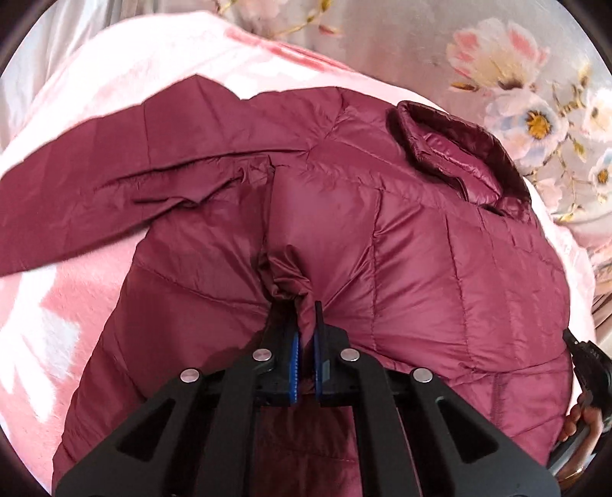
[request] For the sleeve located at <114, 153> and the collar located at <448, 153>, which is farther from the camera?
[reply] The collar.
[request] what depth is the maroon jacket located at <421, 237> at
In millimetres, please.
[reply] Roughly 133 mm.
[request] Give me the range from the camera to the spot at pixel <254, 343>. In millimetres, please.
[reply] Roughly 99 mm.
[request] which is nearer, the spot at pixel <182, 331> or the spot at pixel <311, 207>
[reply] The spot at pixel <182, 331>.
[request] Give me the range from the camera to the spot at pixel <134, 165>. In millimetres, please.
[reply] Roughly 136 mm.
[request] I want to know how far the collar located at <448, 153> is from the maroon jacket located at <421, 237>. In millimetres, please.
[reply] Roughly 202 mm.
